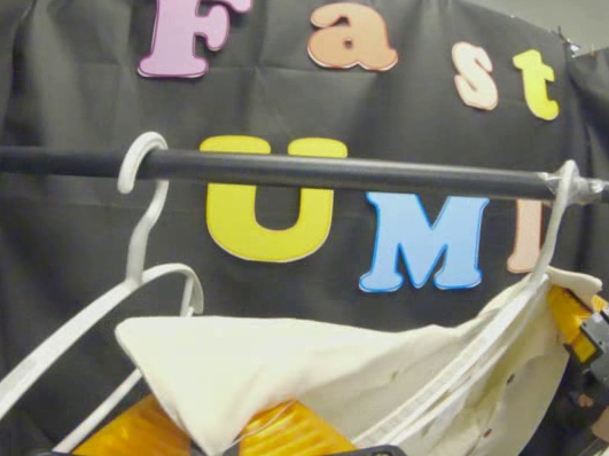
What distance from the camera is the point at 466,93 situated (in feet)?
3.13

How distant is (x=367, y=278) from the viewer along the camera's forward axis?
0.90 m

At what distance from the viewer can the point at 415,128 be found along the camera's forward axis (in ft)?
3.04

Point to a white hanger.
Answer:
(552,228)

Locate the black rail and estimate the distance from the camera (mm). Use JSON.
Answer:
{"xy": [352, 172], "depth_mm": 186}

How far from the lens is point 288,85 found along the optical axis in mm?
876

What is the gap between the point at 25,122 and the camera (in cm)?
70.4

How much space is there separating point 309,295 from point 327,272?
75mm

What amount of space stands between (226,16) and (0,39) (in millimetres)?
659

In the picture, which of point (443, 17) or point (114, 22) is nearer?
point (114, 22)

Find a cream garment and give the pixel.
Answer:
(281, 363)

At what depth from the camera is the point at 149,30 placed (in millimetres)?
802

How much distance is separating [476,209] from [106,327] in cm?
102.3

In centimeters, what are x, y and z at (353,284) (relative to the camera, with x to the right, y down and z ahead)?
(12.5, 15.9, 89.3)

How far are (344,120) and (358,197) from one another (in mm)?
224

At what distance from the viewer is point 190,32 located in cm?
83.1

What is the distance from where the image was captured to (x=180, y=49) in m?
0.83

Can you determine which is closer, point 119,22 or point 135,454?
point 135,454

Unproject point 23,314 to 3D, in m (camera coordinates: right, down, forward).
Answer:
(-0.684, 0.280, 0.704)

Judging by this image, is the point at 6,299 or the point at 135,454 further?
the point at 6,299
